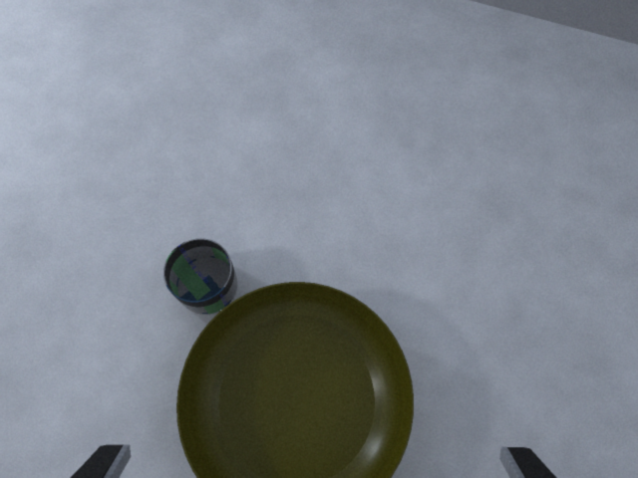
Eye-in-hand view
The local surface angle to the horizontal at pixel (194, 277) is 0 deg.
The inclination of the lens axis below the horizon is 66 deg.
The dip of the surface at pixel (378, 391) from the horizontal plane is 31 deg.
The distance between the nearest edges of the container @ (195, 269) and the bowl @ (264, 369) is 0.013m.
